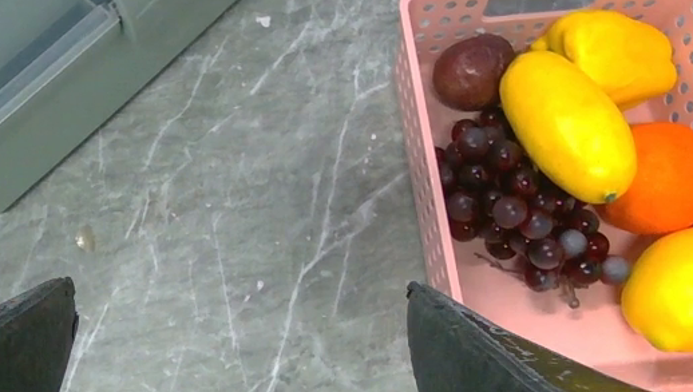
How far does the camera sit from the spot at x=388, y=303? It's about 41.4 centimeters away.
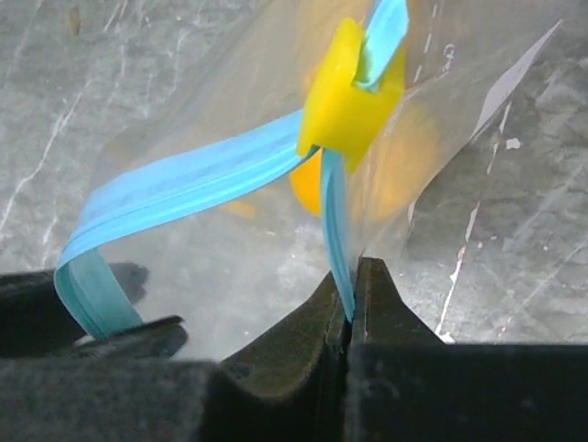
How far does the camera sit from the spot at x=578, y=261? It's about 28.3 centimeters away.
